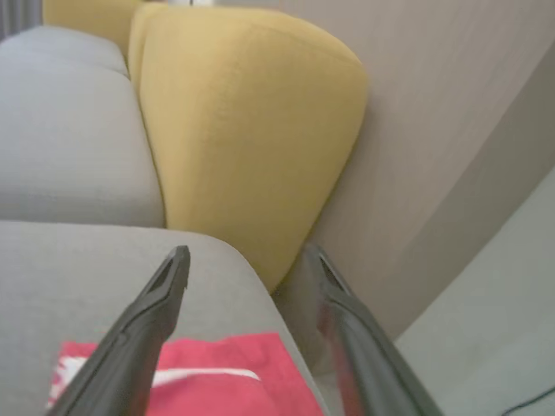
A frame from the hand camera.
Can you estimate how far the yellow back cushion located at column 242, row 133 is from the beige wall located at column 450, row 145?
293 millimetres

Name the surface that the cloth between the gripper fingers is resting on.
On the grey seat cushion

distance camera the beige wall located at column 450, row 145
427 millimetres

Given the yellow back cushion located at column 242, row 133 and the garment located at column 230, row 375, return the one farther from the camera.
The yellow back cushion

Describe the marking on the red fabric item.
The red fabric has a white stripe running across it.

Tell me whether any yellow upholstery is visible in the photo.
Yes, there is yellow upholstery in the photo.

